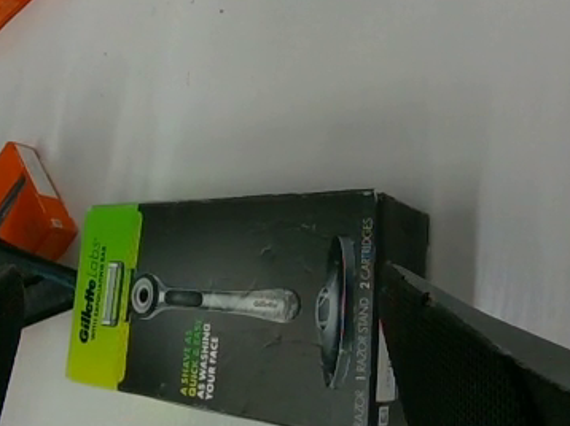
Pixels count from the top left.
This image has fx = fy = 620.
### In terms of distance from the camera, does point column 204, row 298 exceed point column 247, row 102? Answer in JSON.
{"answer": false}

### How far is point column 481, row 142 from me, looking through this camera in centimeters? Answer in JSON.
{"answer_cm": 28.7}

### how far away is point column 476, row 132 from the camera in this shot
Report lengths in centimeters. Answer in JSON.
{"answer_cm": 28.8}

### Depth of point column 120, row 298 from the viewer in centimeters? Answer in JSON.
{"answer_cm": 31.7}

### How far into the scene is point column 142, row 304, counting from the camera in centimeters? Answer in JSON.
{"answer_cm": 30.7}

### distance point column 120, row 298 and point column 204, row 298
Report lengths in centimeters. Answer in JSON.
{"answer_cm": 5.8}

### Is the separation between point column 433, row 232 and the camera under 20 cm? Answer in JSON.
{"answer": false}

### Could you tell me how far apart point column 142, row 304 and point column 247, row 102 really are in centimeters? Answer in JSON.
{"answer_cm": 13.4}

